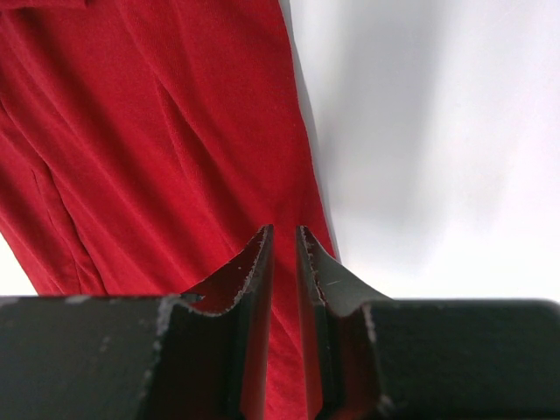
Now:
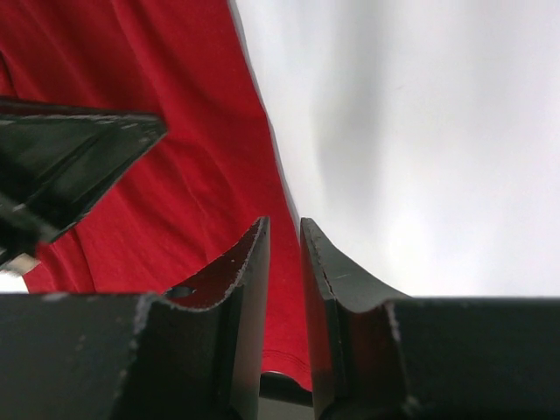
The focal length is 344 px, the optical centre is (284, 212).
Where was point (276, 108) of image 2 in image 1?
[347, 255]
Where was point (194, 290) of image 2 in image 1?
on the gripper
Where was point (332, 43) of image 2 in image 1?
[431, 209]
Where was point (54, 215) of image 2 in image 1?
moved
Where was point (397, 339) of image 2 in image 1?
on the gripper
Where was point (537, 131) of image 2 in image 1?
out of view
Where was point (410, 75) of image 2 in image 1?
[528, 264]
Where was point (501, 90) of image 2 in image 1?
out of view
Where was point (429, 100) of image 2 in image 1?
[546, 293]
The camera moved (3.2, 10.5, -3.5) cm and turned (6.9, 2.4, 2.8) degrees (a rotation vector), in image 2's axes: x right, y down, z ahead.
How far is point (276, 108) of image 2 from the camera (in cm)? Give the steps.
Match in image 1: (347, 255)
Lens distortion: small
Corrected for the turn = (347, 255) rotated by (-6.9, -2.4, -2.8) degrees = (336, 295)
Disparity in y = 295 - 108 = 187 px
Pixels from centre = 295 - 212 = 83 px
Depth = (focal length × move down - pixels from centre × move ahead) / disparity = (344 × 10.5 - 83 × (-3.5)) / 187 = (3612 - (-290.5)) / 187 = 3902.5 / 187 = 20.9 cm
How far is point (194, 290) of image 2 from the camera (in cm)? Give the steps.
Match in image 1: it moves with the camera, so can't triangulate
Depth ≈ 7.9 cm
